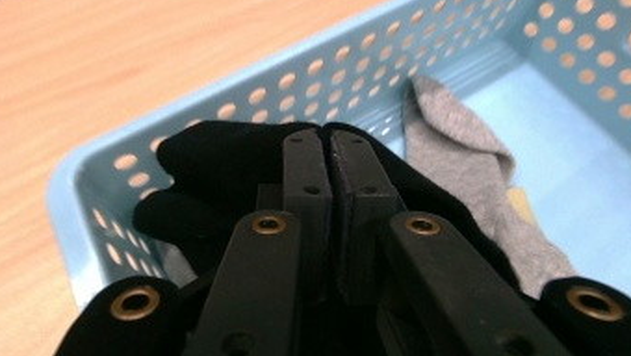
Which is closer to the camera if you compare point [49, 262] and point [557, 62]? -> Point [49, 262].
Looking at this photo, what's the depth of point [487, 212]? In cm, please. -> 20.4 centimeters.
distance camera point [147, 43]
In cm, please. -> 26.7 centimeters.
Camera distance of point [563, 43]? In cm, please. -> 25.3 centimeters.
